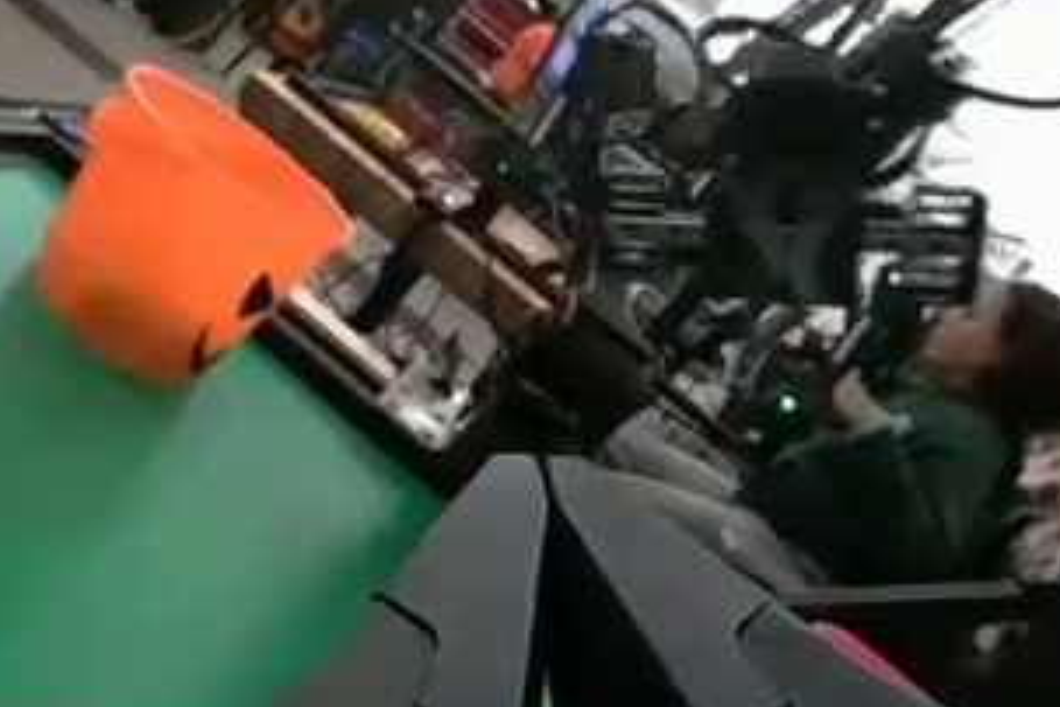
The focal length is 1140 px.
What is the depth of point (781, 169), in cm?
53.9
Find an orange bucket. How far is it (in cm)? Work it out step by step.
Pixel: (197, 225)
Edges: (87, 158), (264, 318)
Apparent size = √((264 − 87)² + (318 − 158)²) = 239 px
Real size ≈ 11.7 cm
Distance from the camera = focal length × real size ÷ apparent size = 1140 × 11.7 ÷ 239 = 55.8 cm
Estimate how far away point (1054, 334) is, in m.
2.080
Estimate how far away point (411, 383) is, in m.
0.809
